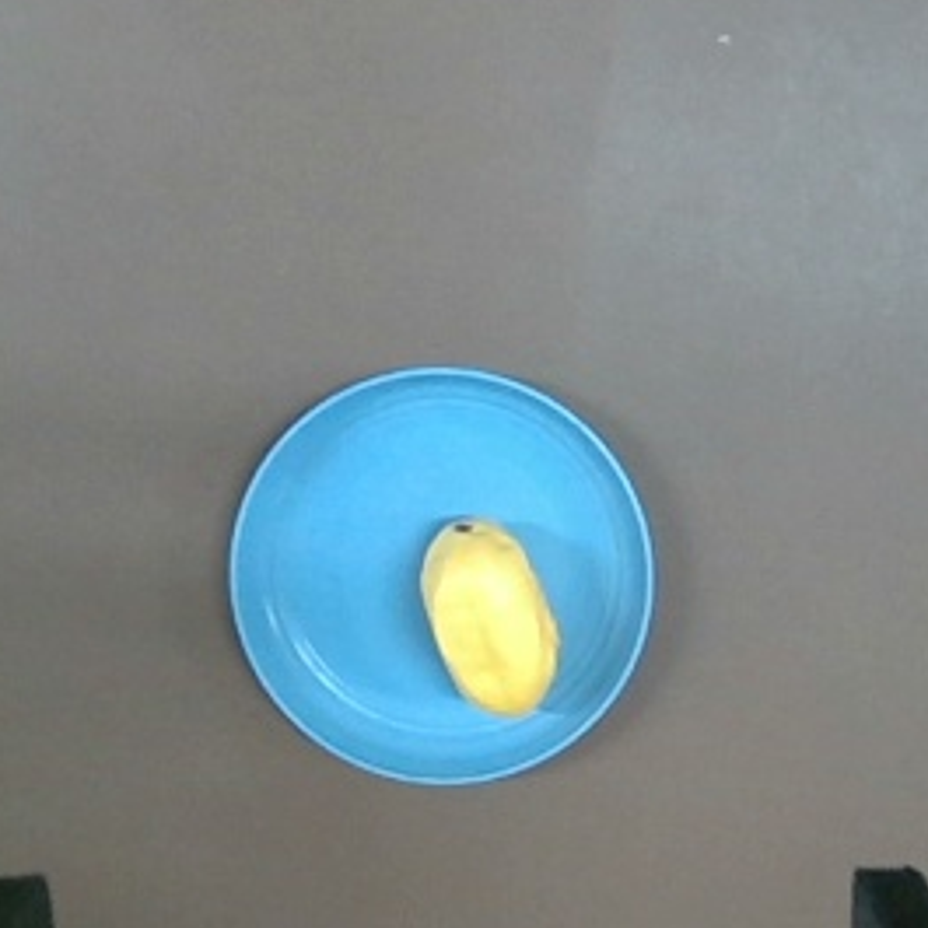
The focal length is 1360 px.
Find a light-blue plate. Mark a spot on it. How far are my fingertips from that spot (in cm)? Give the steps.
Where the fingertips would meet: at (455, 894), depth ≈ 16.4 cm
Light-blue plate: at (400, 456), depth ≈ 64.6 cm
Ahead = object depth − fingertip depth = 64.6 − 16.4 = 48.2 cm
Right of the fingertips ≈ -5.7 cm
Down from the fingertips ≈ -3.3 cm
Distance = √(ahead² + right² + down²) = √(48.2² + (-5.7)² + (-3.3)²) = 48.6 cm
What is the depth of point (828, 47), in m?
0.628
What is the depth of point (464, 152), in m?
0.638
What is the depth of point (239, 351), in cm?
65.0
